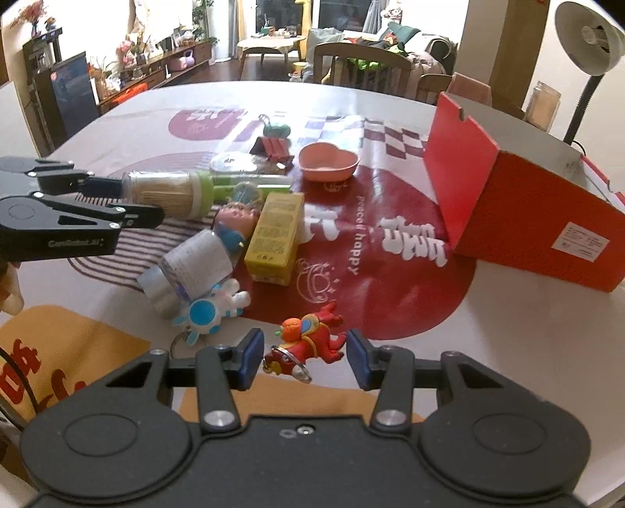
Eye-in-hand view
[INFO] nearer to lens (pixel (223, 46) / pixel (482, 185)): pixel (482, 185)
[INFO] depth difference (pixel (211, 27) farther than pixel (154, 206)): 293.0cm
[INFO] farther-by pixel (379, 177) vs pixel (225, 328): 12.0cm
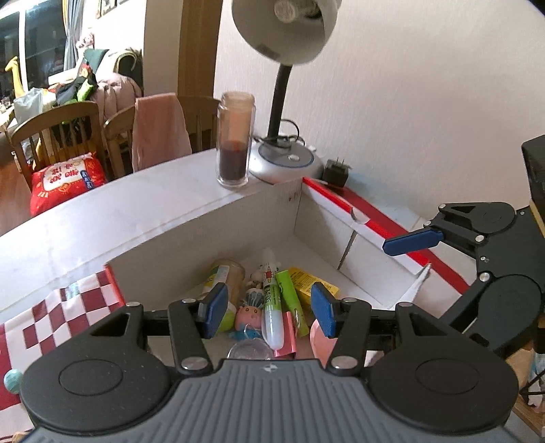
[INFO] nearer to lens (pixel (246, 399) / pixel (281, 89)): pixel (246, 399)
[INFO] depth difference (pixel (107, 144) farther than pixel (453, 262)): 25.5cm
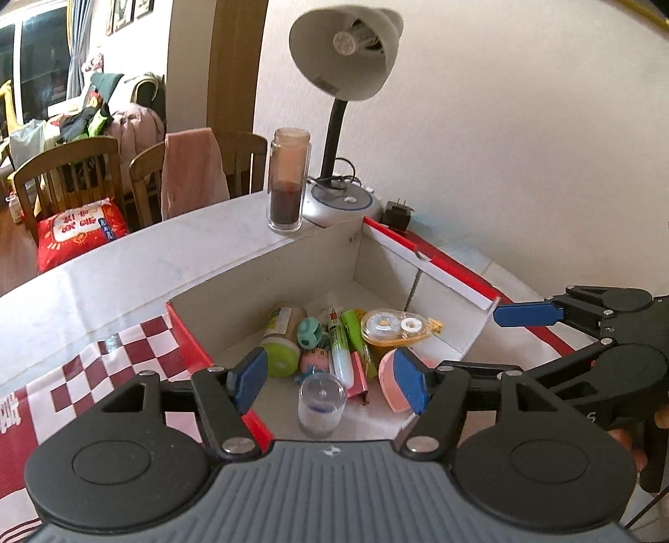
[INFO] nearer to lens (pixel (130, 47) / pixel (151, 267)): pixel (151, 267)
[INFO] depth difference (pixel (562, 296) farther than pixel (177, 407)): 9.9cm
